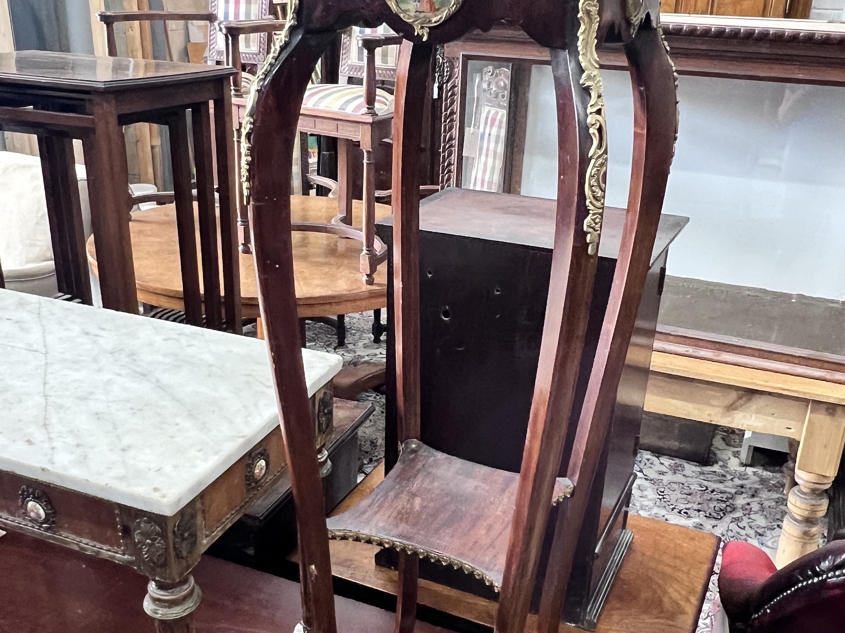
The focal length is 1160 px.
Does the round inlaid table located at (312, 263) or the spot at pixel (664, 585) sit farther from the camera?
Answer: It's the round inlaid table located at (312, 263).
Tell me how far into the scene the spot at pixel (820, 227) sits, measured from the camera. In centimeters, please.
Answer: 291.0 centimeters.
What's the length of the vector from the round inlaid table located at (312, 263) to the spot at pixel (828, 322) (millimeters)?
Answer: It's about 1740 millimeters.
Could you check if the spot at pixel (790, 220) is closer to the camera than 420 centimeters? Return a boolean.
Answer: true
